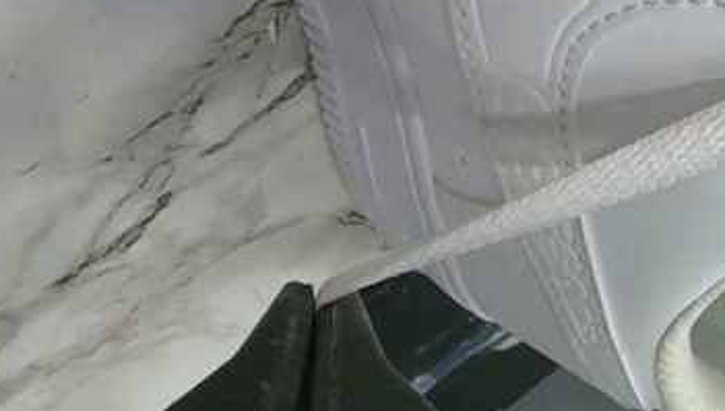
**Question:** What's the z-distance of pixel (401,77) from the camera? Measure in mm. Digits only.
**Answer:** 156

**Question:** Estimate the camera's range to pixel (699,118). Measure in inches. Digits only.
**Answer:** 4.5

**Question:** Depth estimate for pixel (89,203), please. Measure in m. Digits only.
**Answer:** 0.177

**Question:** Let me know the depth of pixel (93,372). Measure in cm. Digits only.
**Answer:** 20.7

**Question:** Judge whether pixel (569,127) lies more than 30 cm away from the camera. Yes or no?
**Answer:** No.

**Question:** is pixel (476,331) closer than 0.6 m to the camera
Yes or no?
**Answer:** Yes.

